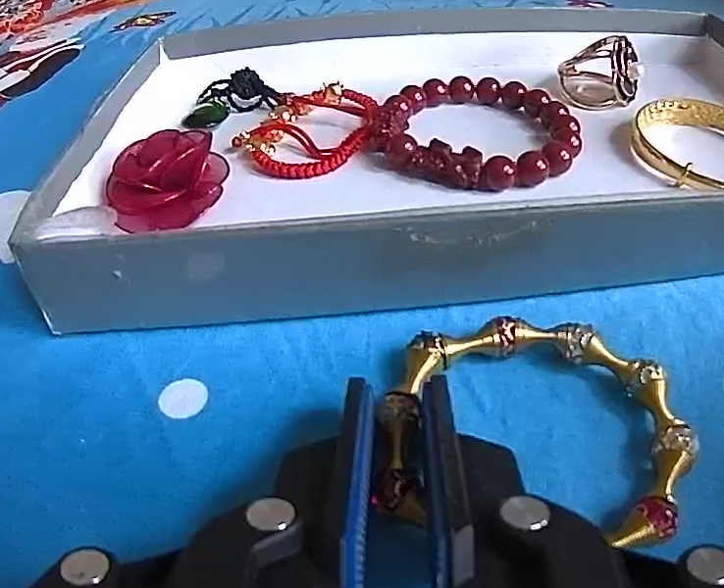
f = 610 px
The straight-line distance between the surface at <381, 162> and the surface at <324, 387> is 101 millimetres.
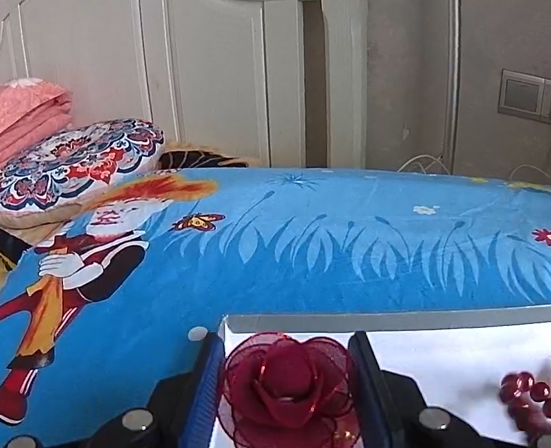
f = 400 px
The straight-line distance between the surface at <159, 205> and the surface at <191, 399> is 328 millimetres.
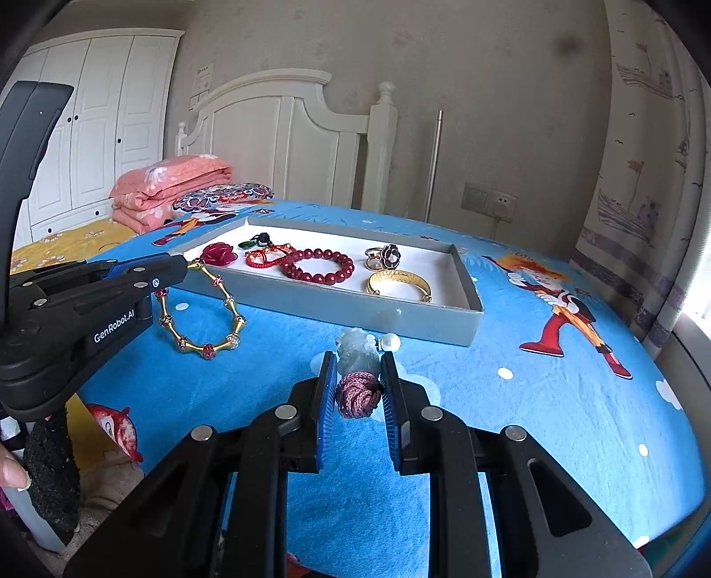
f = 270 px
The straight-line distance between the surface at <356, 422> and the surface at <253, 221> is 326 millimetres.
